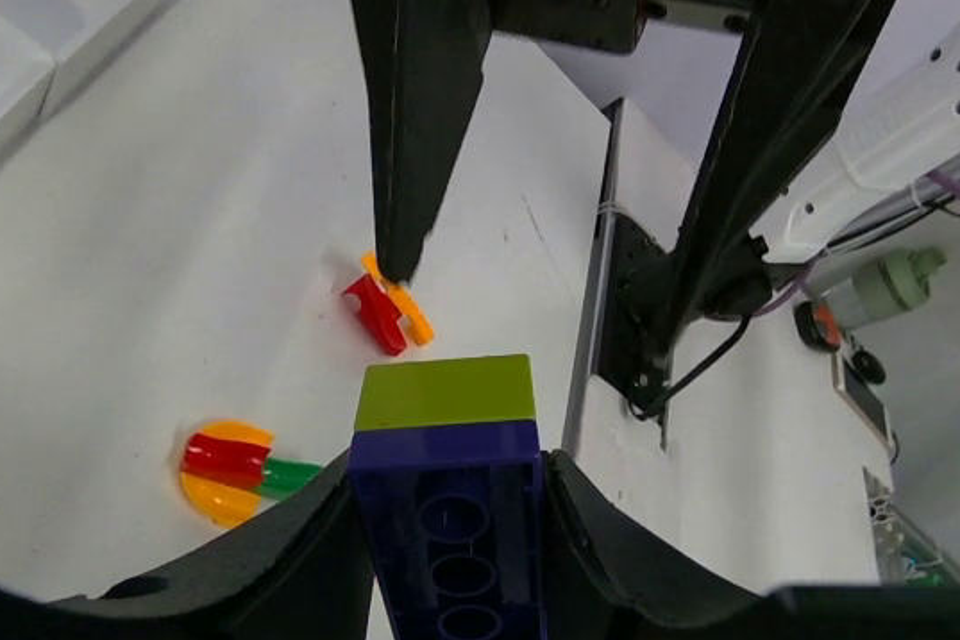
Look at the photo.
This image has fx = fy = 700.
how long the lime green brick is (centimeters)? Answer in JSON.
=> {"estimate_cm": 3.1}
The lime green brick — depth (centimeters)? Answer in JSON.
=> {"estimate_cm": 12.6}
